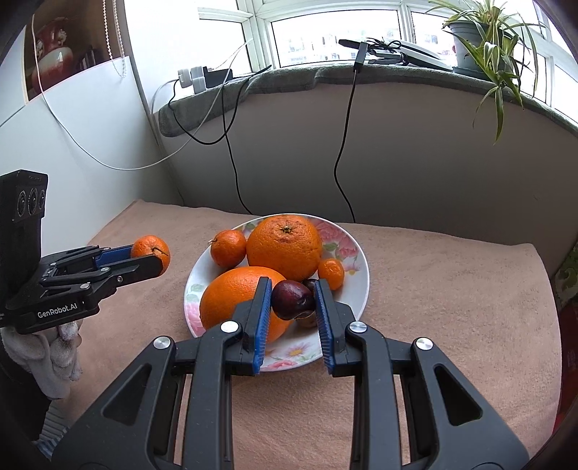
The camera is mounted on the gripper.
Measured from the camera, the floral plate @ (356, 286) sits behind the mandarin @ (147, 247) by 27 mm.
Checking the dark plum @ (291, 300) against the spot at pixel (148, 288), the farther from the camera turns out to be the spot at pixel (148, 288).
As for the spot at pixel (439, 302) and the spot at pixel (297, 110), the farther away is the spot at pixel (297, 110).
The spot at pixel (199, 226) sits 333 mm from the camera.
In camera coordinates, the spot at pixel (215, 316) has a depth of 141 mm.
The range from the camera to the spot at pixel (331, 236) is 233 mm.
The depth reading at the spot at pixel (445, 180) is 310 mm.
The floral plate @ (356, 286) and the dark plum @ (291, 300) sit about 93 mm from each other.
